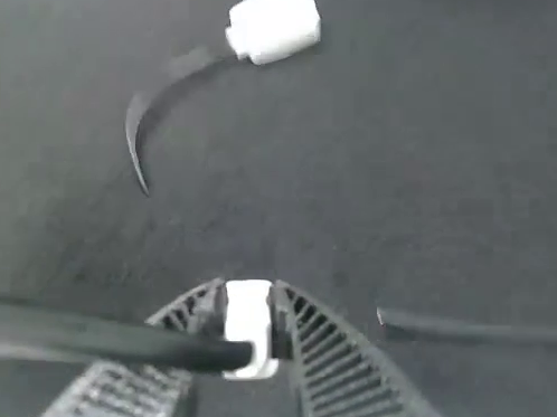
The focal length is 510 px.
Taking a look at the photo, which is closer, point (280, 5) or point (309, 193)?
point (309, 193)

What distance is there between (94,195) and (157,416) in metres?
0.185

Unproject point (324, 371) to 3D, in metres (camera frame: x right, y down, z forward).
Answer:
(0.008, 0.029, 0.091)

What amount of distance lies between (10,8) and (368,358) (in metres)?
0.344

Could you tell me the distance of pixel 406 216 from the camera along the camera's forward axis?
0.232 m

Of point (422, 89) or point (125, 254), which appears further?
point (422, 89)

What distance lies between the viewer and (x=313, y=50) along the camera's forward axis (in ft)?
0.958

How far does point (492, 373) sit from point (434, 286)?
0.039 m

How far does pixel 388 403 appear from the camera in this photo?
0.085 m

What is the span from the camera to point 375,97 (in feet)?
0.888

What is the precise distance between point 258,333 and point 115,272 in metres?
0.132

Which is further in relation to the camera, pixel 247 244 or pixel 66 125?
pixel 66 125

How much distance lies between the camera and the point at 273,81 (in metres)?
0.282

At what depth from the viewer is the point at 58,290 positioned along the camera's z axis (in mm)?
223

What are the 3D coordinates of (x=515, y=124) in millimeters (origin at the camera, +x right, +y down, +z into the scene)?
(118, -42, 255)

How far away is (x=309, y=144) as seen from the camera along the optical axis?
257 mm

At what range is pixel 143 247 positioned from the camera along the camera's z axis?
232mm

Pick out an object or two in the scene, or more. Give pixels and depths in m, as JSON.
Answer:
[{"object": "small white plug", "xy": [251, 329], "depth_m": 0.113}]
